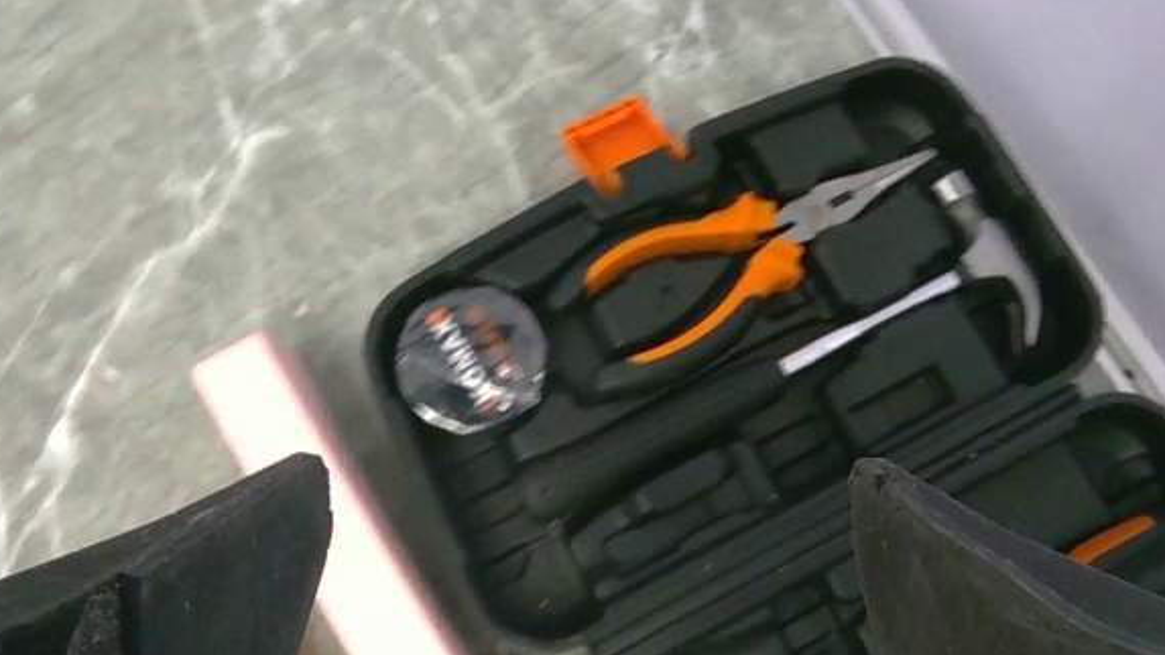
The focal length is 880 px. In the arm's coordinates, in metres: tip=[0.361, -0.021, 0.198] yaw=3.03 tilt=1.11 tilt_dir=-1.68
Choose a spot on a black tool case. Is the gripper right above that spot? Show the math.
Black tool case: pixel (690, 582)
Going straight down, the gripper lands at: (608, 534)
Error right in the image: about 0.028 m
Error up in the image: about -0.017 m
Image right, in the arm's axes = (cos(yaw), sin(yaw)) = (cos(3.03), sin(3.03)) = (-0.994, 0.111)
Image up, in the arm's axes = (-sin(yaw), cos(yaw)) = (-0.111, -0.994)
Move = error right * image right + error up * image up = 0.028 * (-0.994, 0.111) + (-0.017) * (-0.111, -0.994) = (-0.026, 0.020) m
Target = tip + move = (0.361, -0.021) + (-0.026, 0.020) = (0.335, -0.001) m
Distance to move = sqrt((-0.026)^2 + 0.020^2) = 0.033 m
Lined up (within 0.02 m)? 0.033 >= 0.02, so no
